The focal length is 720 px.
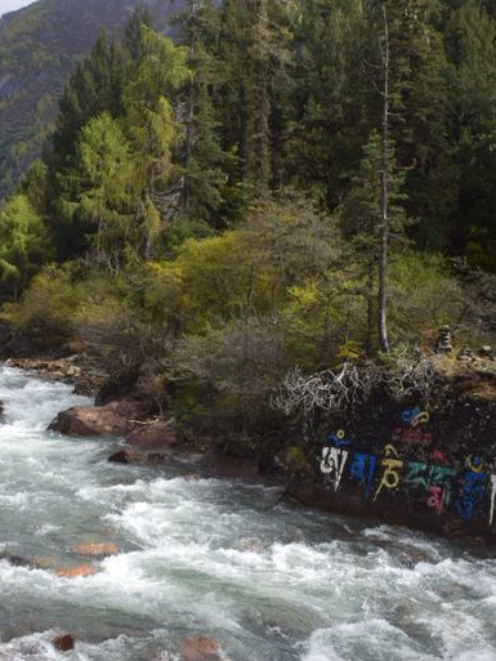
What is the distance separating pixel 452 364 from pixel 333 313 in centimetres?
449

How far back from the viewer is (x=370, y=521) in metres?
14.9

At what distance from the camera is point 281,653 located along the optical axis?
30.7 ft

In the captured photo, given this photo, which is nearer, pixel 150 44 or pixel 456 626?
pixel 456 626

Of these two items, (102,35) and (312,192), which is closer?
(312,192)

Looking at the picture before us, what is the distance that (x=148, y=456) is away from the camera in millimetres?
19327

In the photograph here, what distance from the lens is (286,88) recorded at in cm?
3499

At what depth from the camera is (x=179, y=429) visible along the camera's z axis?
20847mm

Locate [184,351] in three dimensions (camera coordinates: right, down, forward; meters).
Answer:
(-1.82, 0.58, 21.01)

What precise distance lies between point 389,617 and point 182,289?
16877mm

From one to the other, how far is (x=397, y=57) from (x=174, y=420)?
1945 cm

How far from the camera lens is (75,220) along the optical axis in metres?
44.1

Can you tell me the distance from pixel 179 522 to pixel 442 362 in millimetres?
6357

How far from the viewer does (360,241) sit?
1741cm

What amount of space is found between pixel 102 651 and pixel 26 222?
47.0m

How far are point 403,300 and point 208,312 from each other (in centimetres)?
863

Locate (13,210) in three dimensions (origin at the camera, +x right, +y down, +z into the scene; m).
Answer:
(-17.37, -8.93, 53.82)

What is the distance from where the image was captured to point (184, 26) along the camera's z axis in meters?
35.7

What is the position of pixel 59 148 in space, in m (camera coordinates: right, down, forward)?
(-13.61, -13.19, 52.25)

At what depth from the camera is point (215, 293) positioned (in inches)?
991

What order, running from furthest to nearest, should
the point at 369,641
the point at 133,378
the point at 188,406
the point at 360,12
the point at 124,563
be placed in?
the point at 360,12
the point at 133,378
the point at 188,406
the point at 124,563
the point at 369,641

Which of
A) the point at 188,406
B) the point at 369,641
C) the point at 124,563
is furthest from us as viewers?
the point at 188,406
